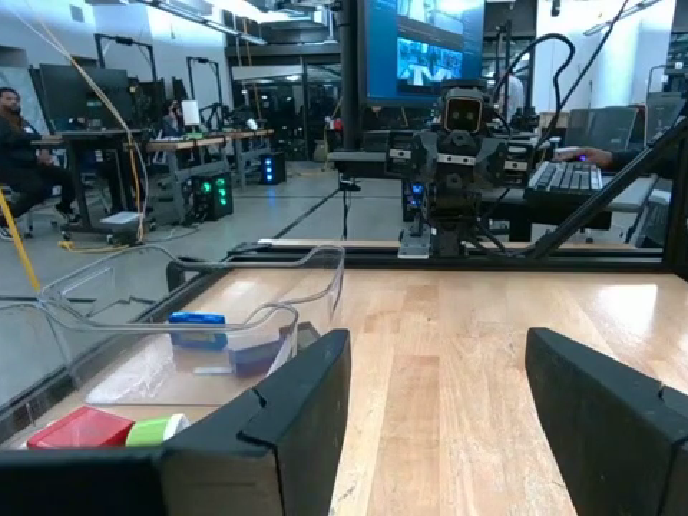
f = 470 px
What's the spatial distance between the spot at (291, 43) and the spot at (37, 42) (centimeters)? Roughly is fine. Write numbers in words.

two hundred forty-eight centimetres

From the camera's viewpoint, is the spot at (37, 42) closer in than the spot at (539, 320)?

no

Which object, the spot at (389, 270) or the spot at (291, 43), has more distance to the camera?

the spot at (291, 43)

closest to cam between the spot at (591, 429) and the spot at (294, 291)?

the spot at (591, 429)

Distance of the spot at (263, 248) from the lens (centimeters)? Roughly is fine. Write numbers in words.

eighty-six centimetres

What distance separates the spot at (263, 248) from the spot at (294, 291) (centimeters)? Roughly is fine. Write numbers in words.

nineteen centimetres

Distance from the spot at (389, 270) to the spot at (591, 429) (centimeters)? Roughly is fine. Write numbers in words.

sixty-nine centimetres

